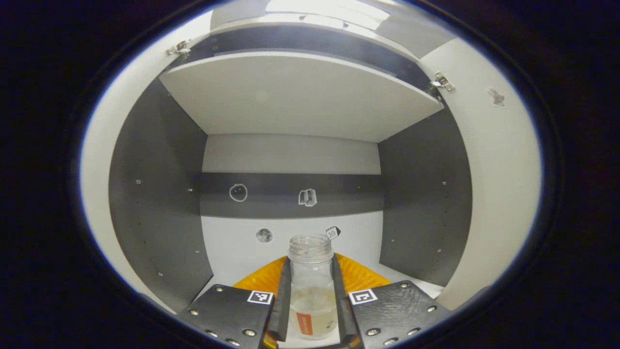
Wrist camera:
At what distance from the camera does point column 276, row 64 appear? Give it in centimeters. Around 14.3 cm.
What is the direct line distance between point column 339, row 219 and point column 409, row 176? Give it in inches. approx 8.5 in
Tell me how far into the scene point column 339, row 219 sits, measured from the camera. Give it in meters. Point column 339, row 219 sits about 0.385 m away.
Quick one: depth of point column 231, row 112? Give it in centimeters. The depth is 25.0 cm.
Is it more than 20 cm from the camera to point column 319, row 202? Yes.
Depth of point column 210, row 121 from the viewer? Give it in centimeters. I'd say 26.8 cm.
